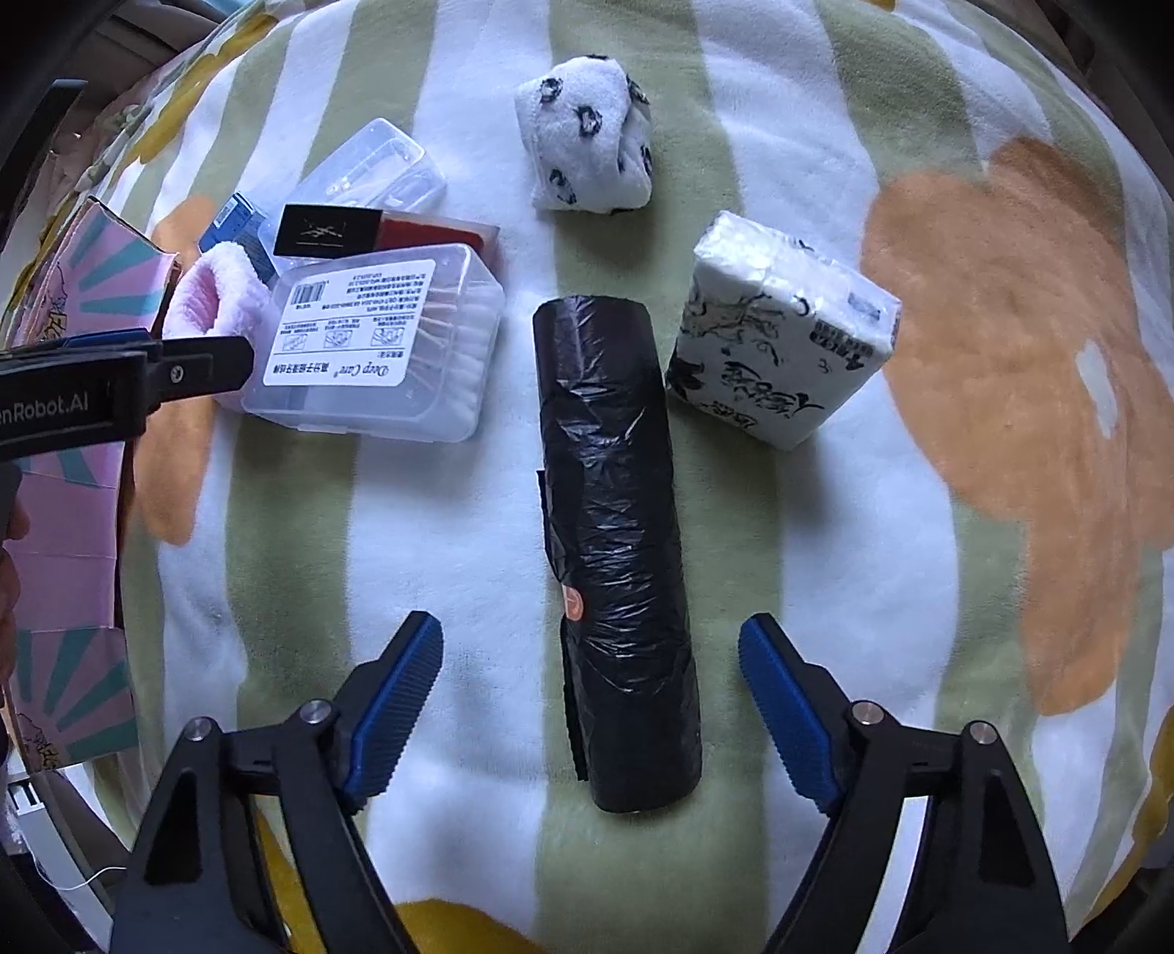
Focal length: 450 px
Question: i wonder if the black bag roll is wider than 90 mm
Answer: no

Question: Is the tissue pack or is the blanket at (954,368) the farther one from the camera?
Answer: blanket

